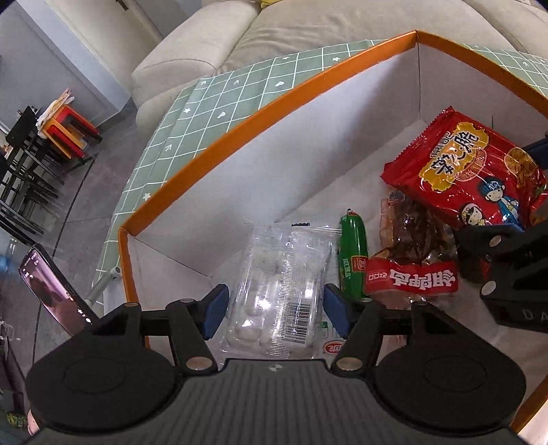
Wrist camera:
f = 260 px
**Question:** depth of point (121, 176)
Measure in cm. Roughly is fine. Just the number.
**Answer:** 135

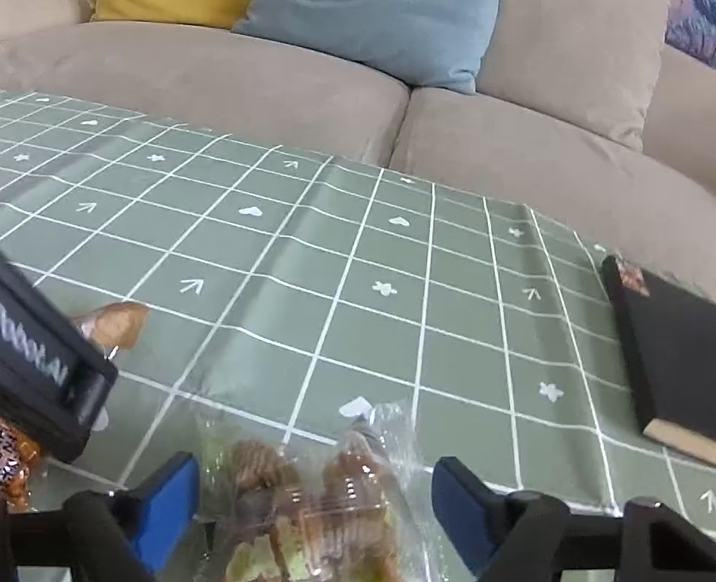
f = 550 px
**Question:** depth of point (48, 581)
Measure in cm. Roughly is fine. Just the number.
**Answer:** 11

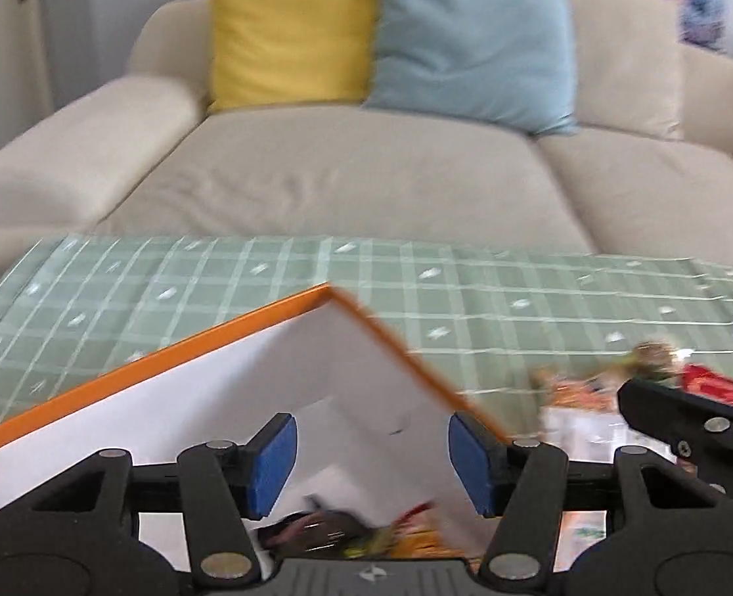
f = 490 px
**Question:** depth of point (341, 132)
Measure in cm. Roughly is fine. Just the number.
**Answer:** 86

